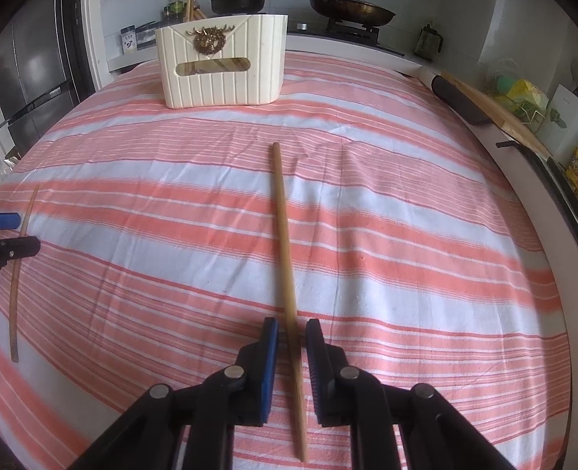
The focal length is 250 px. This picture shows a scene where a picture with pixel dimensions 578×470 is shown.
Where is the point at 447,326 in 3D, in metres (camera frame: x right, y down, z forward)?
(0.104, 0.057, 0.127)

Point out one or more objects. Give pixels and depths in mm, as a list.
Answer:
- desk (414,224): 176 mm
- cream ribbed holder (222,70): 243 mm

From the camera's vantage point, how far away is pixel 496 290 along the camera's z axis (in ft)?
0.47

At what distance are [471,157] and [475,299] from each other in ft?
0.84

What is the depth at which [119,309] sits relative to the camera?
0.384 ft

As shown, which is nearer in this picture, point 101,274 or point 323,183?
point 101,274

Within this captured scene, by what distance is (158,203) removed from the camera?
0.558ft

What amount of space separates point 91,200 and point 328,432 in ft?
0.84

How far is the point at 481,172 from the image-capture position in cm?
25.6

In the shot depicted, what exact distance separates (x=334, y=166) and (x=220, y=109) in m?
0.17

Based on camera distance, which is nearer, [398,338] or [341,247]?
[398,338]

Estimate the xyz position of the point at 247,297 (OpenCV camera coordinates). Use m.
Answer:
(-0.023, 0.035, 0.132)

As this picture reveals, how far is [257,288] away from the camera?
136 mm

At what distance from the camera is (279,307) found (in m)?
0.13

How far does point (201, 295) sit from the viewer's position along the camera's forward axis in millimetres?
130

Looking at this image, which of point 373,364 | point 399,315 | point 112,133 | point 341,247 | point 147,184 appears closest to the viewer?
point 373,364

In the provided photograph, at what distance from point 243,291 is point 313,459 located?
99 millimetres

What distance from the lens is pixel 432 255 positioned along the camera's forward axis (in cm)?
15.9
